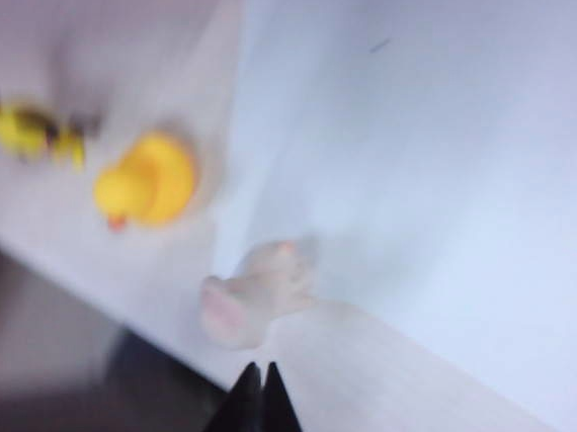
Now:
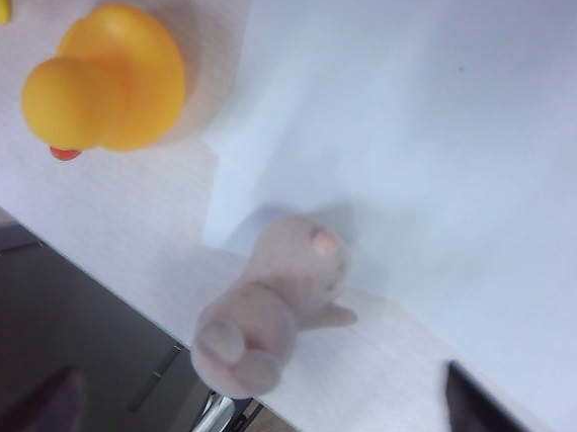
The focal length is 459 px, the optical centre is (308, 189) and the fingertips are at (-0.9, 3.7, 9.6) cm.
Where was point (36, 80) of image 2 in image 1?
[102, 179]
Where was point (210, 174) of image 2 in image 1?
[213, 236]
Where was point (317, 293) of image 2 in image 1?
[284, 283]
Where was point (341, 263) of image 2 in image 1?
[300, 262]
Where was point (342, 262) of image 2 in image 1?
[302, 263]
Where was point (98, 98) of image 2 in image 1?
[138, 188]
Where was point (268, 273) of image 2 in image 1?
[248, 270]
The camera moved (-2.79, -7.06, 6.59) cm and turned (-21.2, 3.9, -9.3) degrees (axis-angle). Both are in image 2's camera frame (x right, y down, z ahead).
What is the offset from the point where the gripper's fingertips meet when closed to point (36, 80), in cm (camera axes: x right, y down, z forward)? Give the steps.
Match in image 1: (102, 179)
Lens distortion: small
With the camera's turn undone = (102, 179) rotated by (21.2, -3.9, 9.3) degrees = (60, -46)
Shift in y = -46 − 80 = -126 px
Pixels from centre = -46 − 189 = -235 px
Depth = (focal length × move down − pixels from centre × move ahead) / shift = (459 × (-7.06) − (-235) × 6.59) / (-126) = (-3240.54 − (-1548.65)) / (-126) = -1691.89 / (-126) = 13.4 cm
Right of the camera = (x − centre x) × depth / focal length = (36 − 308) × 13.4 / 459 = -7.9 cm
Down from the camera = (y − centre y) × depth / focal length = (80 − 189) × 13.4 / 459 = -3.2 cm
From the fingertips = (right, down, depth) − fingertips = (-7.9, -3.2, 13.4) − (-0.9, 3.7, 9.6) = (-7.0, -6.9, 3.8) cm
If I closed now, would that point be between the fingertips? no
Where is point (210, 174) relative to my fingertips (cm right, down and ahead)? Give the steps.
Match in image 1: (213, 236)
Lens distortion: small
With the camera's turn undone = (213, 236) rotated by (21.2, -3.9, 9.3) degrees = (183, 43)
Shift in y = 43 − 174 = -131 px
Pixels from centre = 43 − 189 = -146 px
Depth = (focal length × move down − pixels from centre × move ahead) / shift = (459 × (-7.06) − (-146) × 6.59) / (-131) = (-3240.54 − (-962.14)) / (-131) = -2278.4 / (-131) = 17.4 cm
Right of the camera = (x − centre x) × depth / focal length = (210 − 308) × 17.4 / 459 = -3.7 cm
Down from the camera = (y − centre y) × depth / focal length = (174 − 189) × 17.4 / 459 = -0.6 cm
From the fingertips = (right, down, depth) − fingertips = (-3.7, -0.6, 17.4) − (-0.9, 3.7, 9.6) = (-2.8, -4.3, 7.8) cm
If I closed now, would that point be between the fingertips? no
